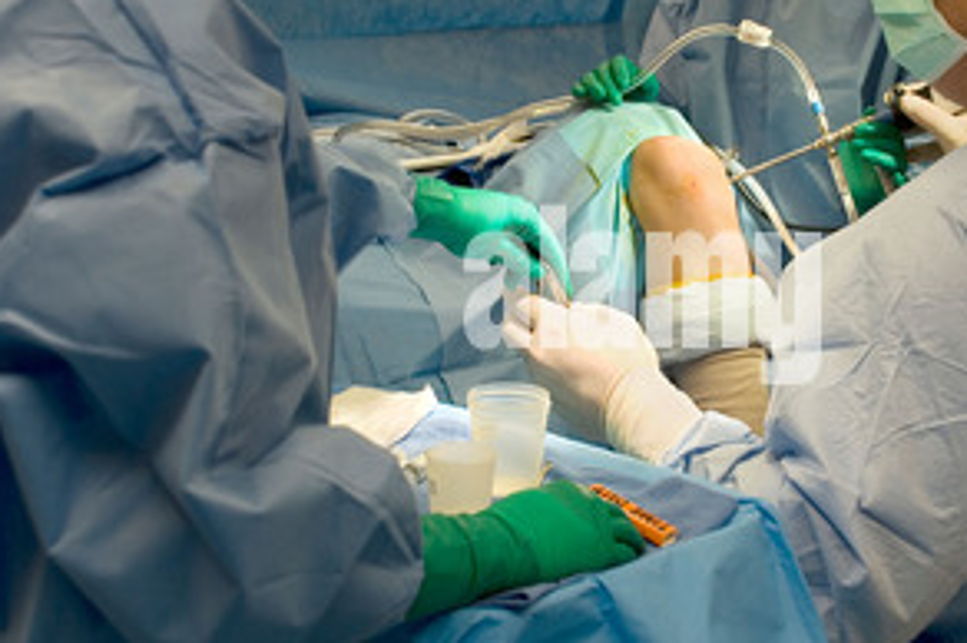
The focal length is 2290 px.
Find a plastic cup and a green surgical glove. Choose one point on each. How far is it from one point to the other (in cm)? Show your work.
Plastic cup: pixel (511, 432), depth ~ 181.8 cm
Green surgical glove: pixel (521, 545), depth ~ 162.7 cm
Offset across the image ~ 7.4 cm
Depth offset = 181.8 - 162.7 = 19.1 cm
Total distance = sqrt(offset across the image**2 + depth offset**2) = sqrt(7.4**2 + 19.1**2) = 20.5 cm
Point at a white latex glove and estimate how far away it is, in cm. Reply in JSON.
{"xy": [601, 376], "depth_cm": 207.9}
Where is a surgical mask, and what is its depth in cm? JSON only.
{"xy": [948, 48], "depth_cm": 199.2}
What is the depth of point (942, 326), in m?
1.772
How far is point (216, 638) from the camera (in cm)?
143.1
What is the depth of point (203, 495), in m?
1.402
